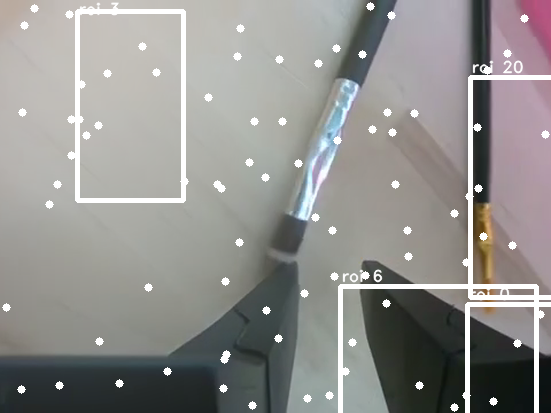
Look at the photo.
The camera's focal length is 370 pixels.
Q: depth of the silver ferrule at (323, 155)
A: 10.8 centimetres
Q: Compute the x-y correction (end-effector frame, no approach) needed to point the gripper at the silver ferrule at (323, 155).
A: left by 0.3 centimetres, up by 3.3 centimetres
